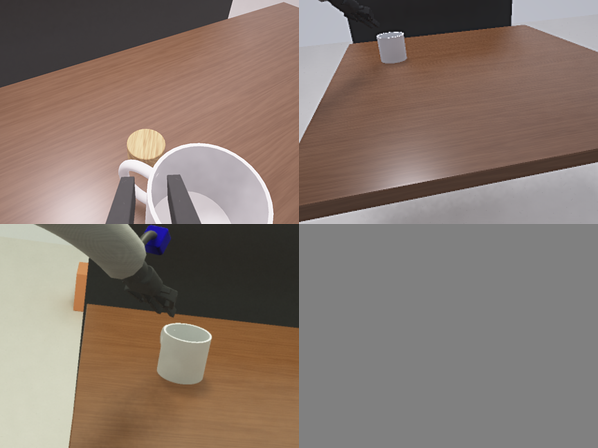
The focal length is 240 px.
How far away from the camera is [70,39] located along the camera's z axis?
0.603 metres

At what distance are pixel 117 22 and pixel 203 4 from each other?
322mm

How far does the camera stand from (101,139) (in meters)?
0.317

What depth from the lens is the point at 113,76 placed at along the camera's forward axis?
1.367ft

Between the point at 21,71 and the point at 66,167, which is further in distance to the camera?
the point at 21,71

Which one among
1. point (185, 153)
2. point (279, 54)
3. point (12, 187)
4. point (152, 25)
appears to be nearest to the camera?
point (185, 153)

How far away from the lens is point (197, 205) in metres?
0.253

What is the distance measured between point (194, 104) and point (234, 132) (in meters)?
0.074

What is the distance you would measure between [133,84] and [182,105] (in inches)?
3.65

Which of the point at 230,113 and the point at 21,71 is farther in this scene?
the point at 21,71

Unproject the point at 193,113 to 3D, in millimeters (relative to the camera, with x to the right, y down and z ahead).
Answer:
(66, 2, 359)

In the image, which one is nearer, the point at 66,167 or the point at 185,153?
the point at 185,153

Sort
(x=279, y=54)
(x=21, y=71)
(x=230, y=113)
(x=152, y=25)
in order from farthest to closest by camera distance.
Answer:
1. (x=152, y=25)
2. (x=21, y=71)
3. (x=279, y=54)
4. (x=230, y=113)

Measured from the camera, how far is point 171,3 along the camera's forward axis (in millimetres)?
714

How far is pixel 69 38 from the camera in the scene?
1.966ft

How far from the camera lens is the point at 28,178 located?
273 millimetres

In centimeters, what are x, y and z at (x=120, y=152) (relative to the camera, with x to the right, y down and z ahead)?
(-3.6, 5.2, 30.3)

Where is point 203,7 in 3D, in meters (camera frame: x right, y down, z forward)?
(0.181, -0.351, 0.800)

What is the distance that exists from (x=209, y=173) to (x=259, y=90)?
23.5cm

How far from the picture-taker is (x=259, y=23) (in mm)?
595

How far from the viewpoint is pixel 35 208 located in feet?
0.818

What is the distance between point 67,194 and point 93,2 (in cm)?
48.1

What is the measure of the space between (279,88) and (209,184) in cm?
25.8
